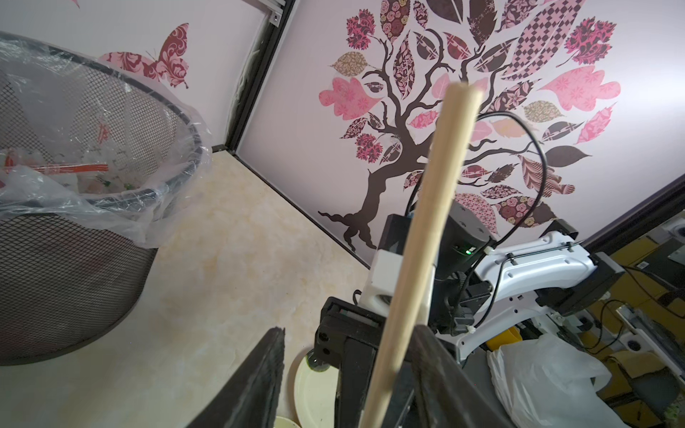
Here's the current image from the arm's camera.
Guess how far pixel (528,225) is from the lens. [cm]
The camera is 66.9cm from pixel (528,225).
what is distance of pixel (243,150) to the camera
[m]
The camera is 0.865m from pixel (243,150).
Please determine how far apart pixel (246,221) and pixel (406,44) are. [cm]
Somewhere around 59.4cm.
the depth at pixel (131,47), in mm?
Estimated at 445mm.
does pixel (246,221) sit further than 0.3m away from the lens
yes
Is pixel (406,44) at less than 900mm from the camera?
yes
